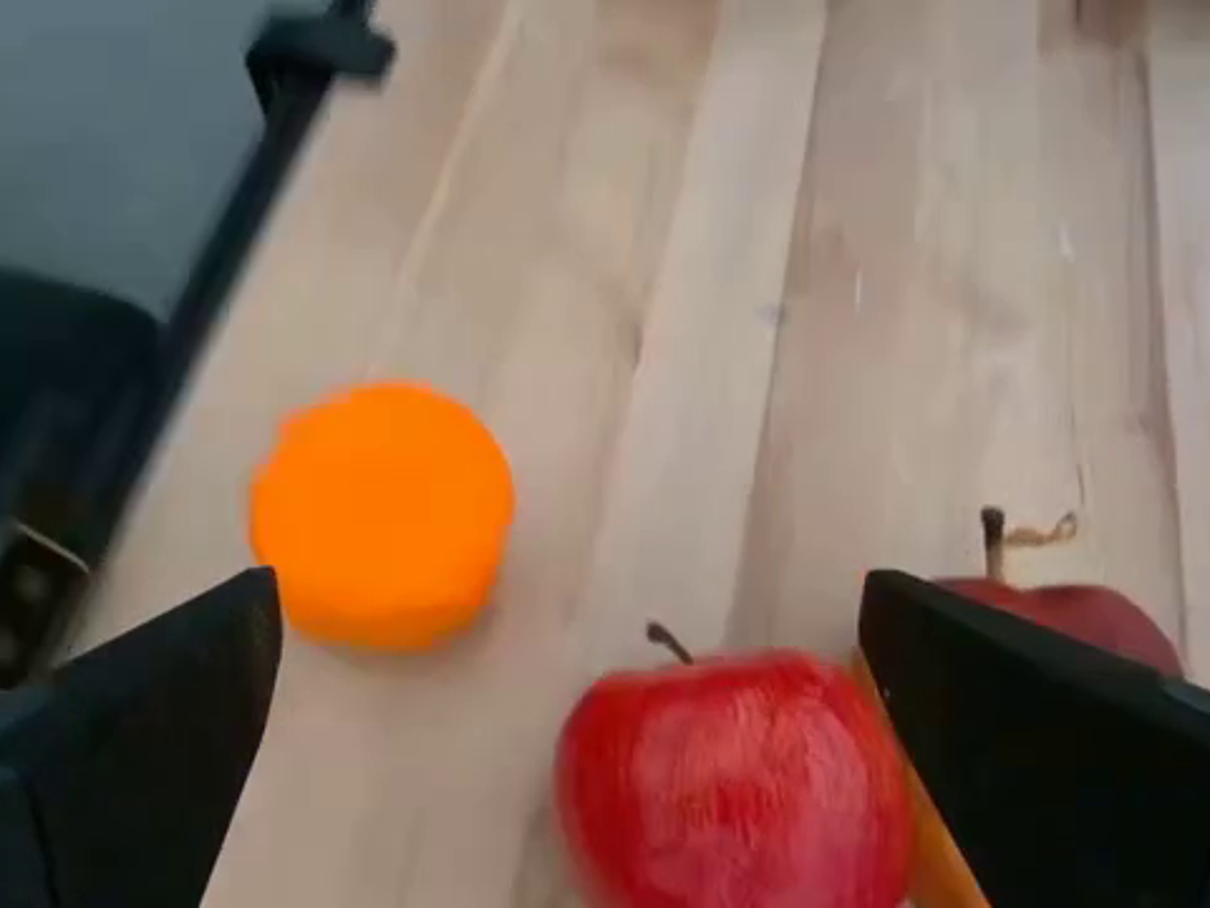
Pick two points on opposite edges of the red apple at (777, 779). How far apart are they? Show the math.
Actual span: about 7.4 cm
Opposite edges: (555, 779), (901, 779)
Span in the image = 901 - 555 = 346 px
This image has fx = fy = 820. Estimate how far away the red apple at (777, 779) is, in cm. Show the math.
Depth = focal length * actual span / span in the image = 820 * 7.4 / 346 = 17.5 cm
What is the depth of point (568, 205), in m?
0.31
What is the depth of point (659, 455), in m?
0.27
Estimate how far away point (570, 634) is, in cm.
24.9
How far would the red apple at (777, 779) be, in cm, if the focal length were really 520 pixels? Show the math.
Depth = focal length * actual span / span in the image = 520 * 7.4 / 346 = 11.1 cm
